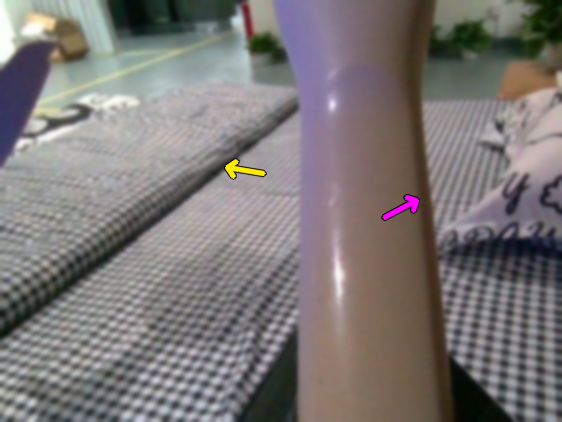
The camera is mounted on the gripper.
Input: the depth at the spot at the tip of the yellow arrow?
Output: 146.0 centimetres
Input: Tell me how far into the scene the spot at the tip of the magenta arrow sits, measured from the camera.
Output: 8.6 centimetres
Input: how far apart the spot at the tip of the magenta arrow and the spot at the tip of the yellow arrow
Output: 139.0 centimetres
